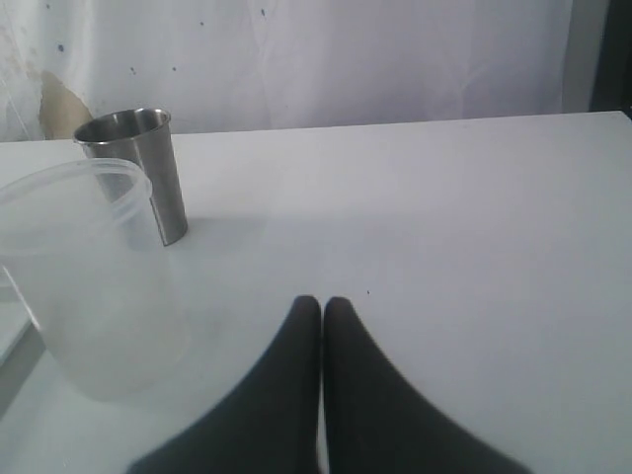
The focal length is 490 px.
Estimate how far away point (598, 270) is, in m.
0.377
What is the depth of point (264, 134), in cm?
74.9
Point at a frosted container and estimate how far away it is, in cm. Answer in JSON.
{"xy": [84, 257], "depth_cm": 24.9}
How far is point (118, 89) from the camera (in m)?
0.782
